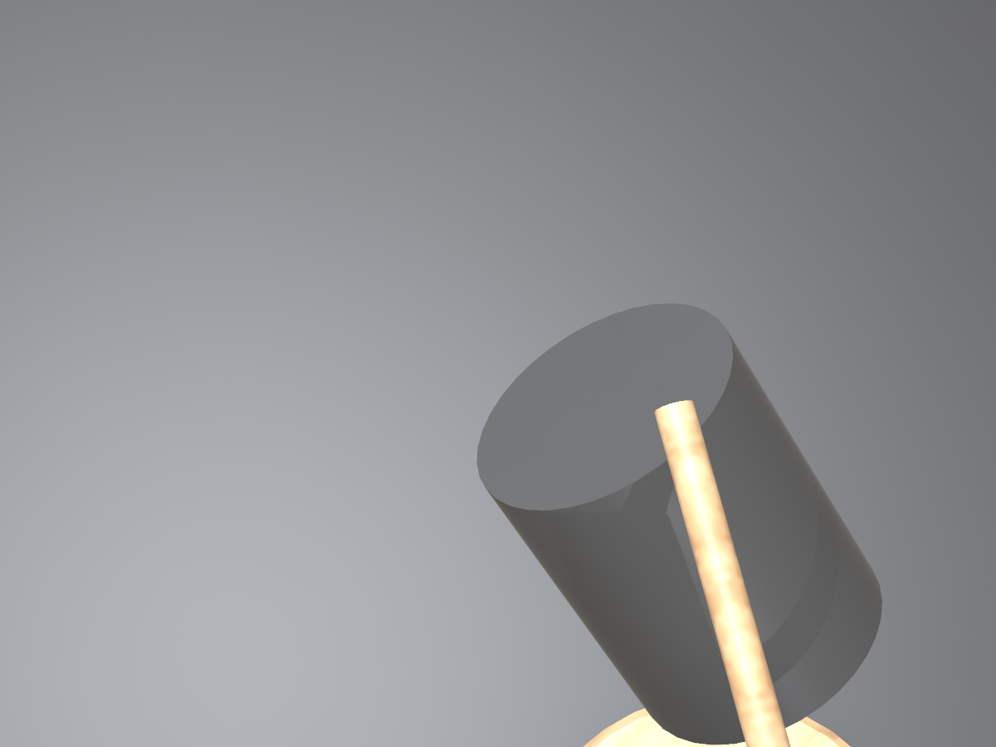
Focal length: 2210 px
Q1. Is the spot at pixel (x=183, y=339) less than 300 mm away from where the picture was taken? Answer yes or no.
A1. No.

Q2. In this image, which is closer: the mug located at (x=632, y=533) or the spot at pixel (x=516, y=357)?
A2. The mug located at (x=632, y=533).

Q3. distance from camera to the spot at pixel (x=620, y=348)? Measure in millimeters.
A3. Approx. 591 mm.

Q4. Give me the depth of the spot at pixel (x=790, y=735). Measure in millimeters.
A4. Approx. 739 mm.

